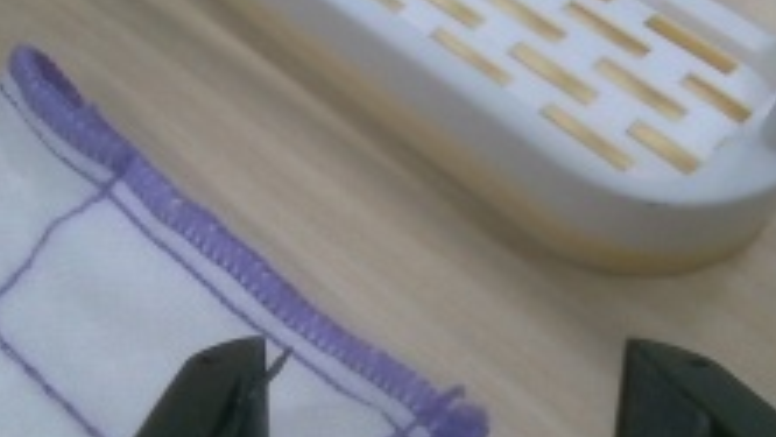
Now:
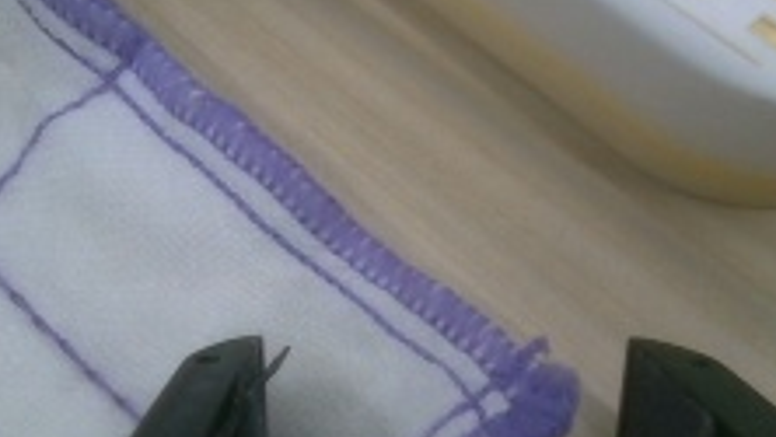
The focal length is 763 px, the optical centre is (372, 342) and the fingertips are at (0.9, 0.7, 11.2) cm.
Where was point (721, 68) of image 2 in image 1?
[591, 172]
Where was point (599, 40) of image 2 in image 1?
[500, 148]
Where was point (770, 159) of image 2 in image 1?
[640, 239]
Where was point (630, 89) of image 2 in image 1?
[528, 186]
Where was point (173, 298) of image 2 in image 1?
[159, 368]
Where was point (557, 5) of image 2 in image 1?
[466, 121]
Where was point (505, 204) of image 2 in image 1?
[433, 280]
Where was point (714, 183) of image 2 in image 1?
[602, 258]
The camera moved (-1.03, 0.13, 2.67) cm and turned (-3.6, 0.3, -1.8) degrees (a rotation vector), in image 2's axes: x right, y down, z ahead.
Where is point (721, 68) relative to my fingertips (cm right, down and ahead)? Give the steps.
Match in image 1: (591, 172)
Lens distortion: small
Without the rotation = (591, 172) rotated by (3.6, -0.3, 1.8) degrees = (596, 128)
Parallax in x = 596 − 721 = -125 px
Pixels from centre = 596 − 372 = 224 px
Depth = (focal length × move right − pixels from centre × move ahead) ÷ parallax = (763 × (-1.03) − 224 × 2.67) ÷ (-125) = (-785.89 − 598.08) ÷ (-125) = -1383.97 ÷ (-125) = 11.1 cm
Right of the camera = (x − centre x) × depth ÷ focal length = (721 − 372) × 11.1 ÷ 763 = 5.1 cm
Down from the camera = (y − centre y) × depth ÷ focal length = (68 − 342) × 11.1 ÷ 763 = -4.0 cm
From the fingertips = (right, down, depth) − fingertips = (5.1, -4.0, 11.1) − (0.9, 0.7, 11.2) = (4.2, -4.7, -0.1) cm
Between the fingers? no
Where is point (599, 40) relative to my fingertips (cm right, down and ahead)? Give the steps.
Match in image 1: (500, 148)
Lens distortion: small
Without the rotation = (500, 148) rotated by (3.6, -0.3, 1.8) degrees = (505, 100)
Parallax in x = 505 − 599 = -94 px
Pixels from centre = 505 − 372 = 133 px
Depth = (focal length × move right − pixels from centre × move ahead) ÷ parallax = (763 × (-1.03) − 133 × 2.67) ÷ (-94) = (-785.89 − 355.11) ÷ (-94) = -1141 ÷ (-94) = 12.1 cm
Right of the camera = (x − centre x) × depth ÷ focal length = (599 − 372) × 12.1 ÷ 763 = 3.6 cm
Down from the camera = (y − centre y) × depth ÷ focal length = (40 − 342) × 12.1 ÷ 763 = -4.8 cm
From the fingertips = (right, down, depth) − fingertips = (3.6, -4.8, 12.1) − (0.9, 0.7, 11.2) = (2.7, -5.5, 0.9) cm
Between the fingers? no
